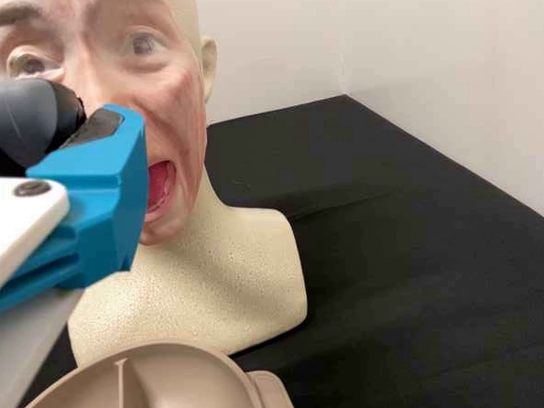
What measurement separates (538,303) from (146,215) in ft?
1.016

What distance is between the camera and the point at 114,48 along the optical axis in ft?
0.685

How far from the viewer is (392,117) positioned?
0.720m

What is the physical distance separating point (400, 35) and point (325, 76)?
0.311m

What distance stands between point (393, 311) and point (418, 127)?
38.3 cm

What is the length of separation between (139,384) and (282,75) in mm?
777

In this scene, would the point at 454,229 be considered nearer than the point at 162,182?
No

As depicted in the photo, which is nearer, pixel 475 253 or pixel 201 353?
pixel 201 353

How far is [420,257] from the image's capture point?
0.395 meters

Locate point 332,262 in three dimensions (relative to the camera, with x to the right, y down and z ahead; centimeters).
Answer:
(6.4, 6.1, 41.4)

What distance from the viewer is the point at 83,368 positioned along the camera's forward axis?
29.5 centimetres

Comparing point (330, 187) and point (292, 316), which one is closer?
point (292, 316)

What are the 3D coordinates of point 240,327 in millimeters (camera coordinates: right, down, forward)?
(-27, 105, 336)

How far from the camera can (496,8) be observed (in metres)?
0.421

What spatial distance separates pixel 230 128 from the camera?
0.905 m

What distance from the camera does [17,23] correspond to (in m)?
0.198

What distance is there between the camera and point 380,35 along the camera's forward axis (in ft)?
2.315

